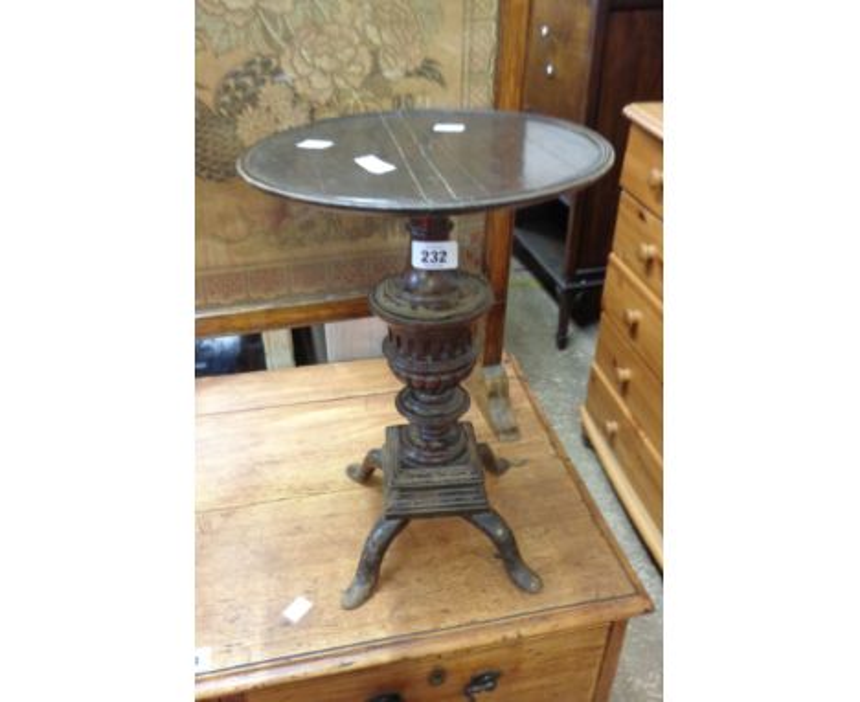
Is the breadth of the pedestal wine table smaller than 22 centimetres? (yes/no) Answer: No
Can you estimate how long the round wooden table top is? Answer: 36.2 centimetres
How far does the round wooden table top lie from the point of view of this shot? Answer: 102.9 centimetres
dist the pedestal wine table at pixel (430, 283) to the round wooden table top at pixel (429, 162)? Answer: 11.9 centimetres
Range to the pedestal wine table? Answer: 105.8 centimetres
